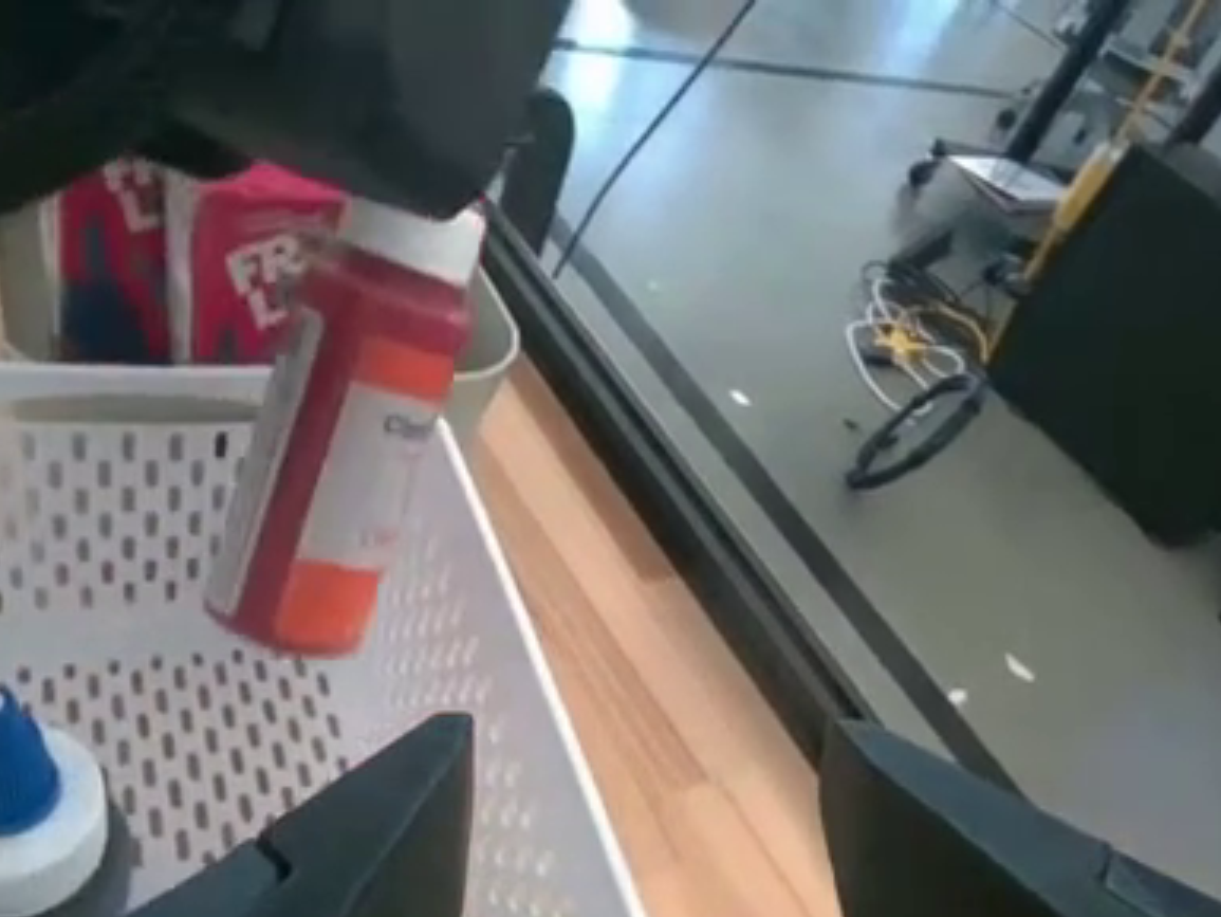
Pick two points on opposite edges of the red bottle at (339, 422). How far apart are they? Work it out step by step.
Real size ≈ 3.4 cm
Endpoints: (263, 403), (429, 446)
Apparent size = √((429 − 263)² + (446 − 403)²) = 171 px
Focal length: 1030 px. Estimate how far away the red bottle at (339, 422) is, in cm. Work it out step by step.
Depth = focal length × real size / apparent size = 1030 × 3.4 / 171 = 20.5 cm
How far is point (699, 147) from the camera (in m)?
2.764
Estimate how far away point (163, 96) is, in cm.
10.5
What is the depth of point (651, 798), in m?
0.314
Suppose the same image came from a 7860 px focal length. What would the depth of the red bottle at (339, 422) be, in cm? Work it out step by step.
Depth = focal length × real size / apparent size = 7860 × 3.4 / 171 = 156.3 cm
